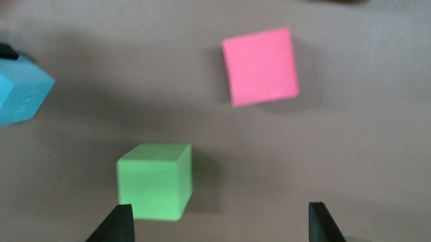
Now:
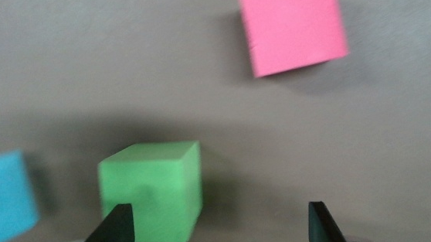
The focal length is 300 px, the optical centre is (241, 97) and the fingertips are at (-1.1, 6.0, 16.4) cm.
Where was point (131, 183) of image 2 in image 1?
[139, 176]
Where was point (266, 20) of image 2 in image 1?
[241, 66]
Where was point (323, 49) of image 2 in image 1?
[281, 89]
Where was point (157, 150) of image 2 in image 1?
[159, 150]
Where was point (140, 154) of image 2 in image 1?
[146, 153]
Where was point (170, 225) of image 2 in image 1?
[167, 207]
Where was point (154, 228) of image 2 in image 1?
[154, 209]
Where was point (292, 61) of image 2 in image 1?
[259, 96]
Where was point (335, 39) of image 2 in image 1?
[290, 83]
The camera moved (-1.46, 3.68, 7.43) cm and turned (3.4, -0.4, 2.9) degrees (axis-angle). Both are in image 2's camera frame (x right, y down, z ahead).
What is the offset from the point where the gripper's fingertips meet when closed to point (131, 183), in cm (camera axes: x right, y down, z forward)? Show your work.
Same point in image 1: (139, 176)
Lens distortion: small
Corrected for the turn = (139, 176) rotated by (-3.4, 0.4, -2.9) degrees = (144, 200)
Disparity in y = 200 - 183 = 17 px
Pixels from centre = 200 - 97 = 103 px
Depth = (focal length * move down - pixels from centre * move ahead) / disparity = (300 * 3.68 - 103 * 7.43) / 17 = (1104 - 765.29) / 17 = 338.71 / 17 = 19.9 cm
Right of the camera = (x - centre x) * depth / focal length = (131 - 241) * 19.9 / 300 = -7.3 cm
Down from the camera = (y - centre y) * depth / focal length = (183 - 97) * 19.9 / 300 = 5.7 cm
Offset = (right, down, depth) - fingertips = (-7.3, 5.7, 19.9) - (-1.1, 6.0, 16.4) = (-6.2, -0.3, 3.5) cm
Would the fingertips close on that exact spot? no
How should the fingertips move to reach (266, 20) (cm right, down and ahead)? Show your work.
Same point in image 1: (241, 66)
Lens distortion: small
Corrected for the turn = (241, 66) rotated by (-3.4, 0.4, -2.9) degrees = (242, 84)
Disparity in y = 84 - 20 = 64 px
Pixels from centre = 84 - 97 = -13 px
Depth = (focal length * move down - pixels from centre * move ahead) / disparity = (300 * 3.68 - (-13) * 7.43) / 64 = (1104 - (-96.59)) / 64 = 1200.59 / 64 = 18.8 cm
Right of the camera = (x - centre x) * depth / focal length = (266 - 241) * 18.8 / 300 = 1.6 cm
Down from the camera = (y - centre y) * depth / focal length = (20 - 97) * 18.8 / 300 = -4.8 cm
Offset = (right, down, depth) - fingertips = (1.6, -4.8, 18.8) - (-1.1, 6.0, 16.4) = (2.7, -10.8, 2.4) cm
Would the fingertips close on that exact spot? no
